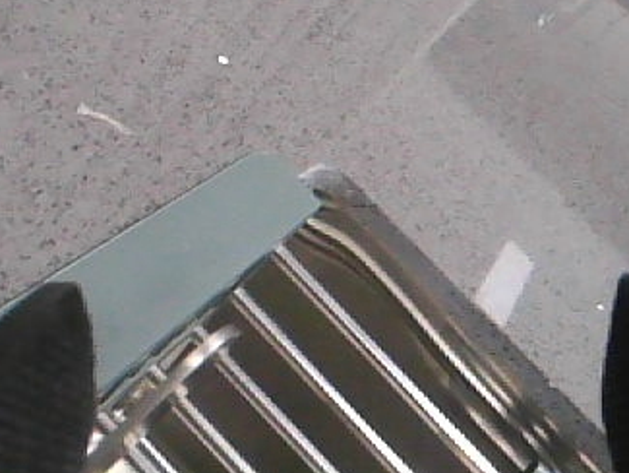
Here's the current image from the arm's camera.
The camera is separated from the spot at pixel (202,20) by 45 cm.
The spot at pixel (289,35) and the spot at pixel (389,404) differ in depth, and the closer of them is the spot at pixel (389,404).
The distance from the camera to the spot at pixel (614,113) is 76 cm.
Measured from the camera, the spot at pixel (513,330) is 46 cm away.
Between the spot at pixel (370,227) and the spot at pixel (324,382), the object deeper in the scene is the spot at pixel (370,227).
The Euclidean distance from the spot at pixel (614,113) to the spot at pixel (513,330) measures 37 cm.
